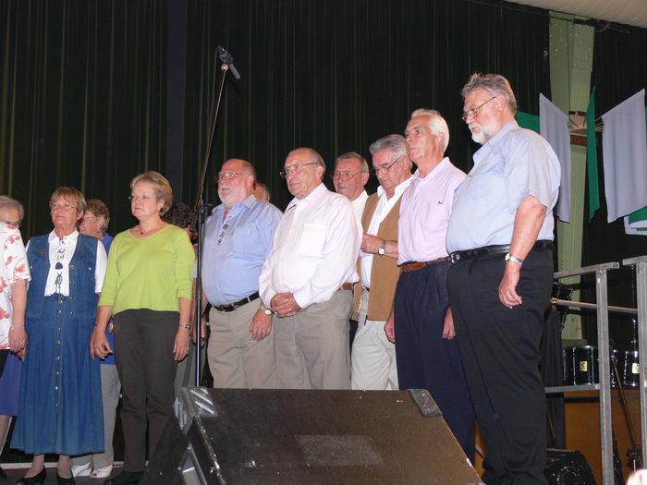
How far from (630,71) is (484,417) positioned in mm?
6634

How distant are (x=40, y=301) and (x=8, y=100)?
83.1 inches

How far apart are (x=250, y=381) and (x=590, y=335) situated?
15.6 feet

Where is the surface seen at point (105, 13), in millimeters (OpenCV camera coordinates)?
(-1767, -1860, 5965)

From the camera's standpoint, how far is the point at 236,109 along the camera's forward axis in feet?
20.8

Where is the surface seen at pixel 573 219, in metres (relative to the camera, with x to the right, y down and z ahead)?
(2.61, -0.24, 7.67)

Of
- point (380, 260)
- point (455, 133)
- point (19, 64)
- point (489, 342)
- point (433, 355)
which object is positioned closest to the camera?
point (489, 342)

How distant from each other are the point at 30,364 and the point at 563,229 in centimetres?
548

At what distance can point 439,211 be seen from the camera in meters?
3.28

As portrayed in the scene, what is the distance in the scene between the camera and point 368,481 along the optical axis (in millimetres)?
1776

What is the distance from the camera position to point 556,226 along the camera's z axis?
7.64 meters

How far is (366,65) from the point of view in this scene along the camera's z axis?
6.96 metres

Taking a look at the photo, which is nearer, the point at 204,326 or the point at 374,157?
the point at 374,157

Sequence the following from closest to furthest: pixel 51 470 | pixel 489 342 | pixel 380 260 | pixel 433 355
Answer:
pixel 489 342
pixel 433 355
pixel 380 260
pixel 51 470

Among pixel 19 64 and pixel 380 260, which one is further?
pixel 19 64

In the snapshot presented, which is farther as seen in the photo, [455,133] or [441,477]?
[455,133]

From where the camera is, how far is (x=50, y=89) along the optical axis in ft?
18.8

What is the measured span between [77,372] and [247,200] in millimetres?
1401

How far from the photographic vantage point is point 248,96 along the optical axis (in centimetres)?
641

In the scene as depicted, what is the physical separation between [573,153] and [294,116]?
10.2 ft

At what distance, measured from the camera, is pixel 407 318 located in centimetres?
323

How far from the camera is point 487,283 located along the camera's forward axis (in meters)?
2.67

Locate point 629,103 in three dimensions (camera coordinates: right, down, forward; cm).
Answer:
(328, -148, 787)
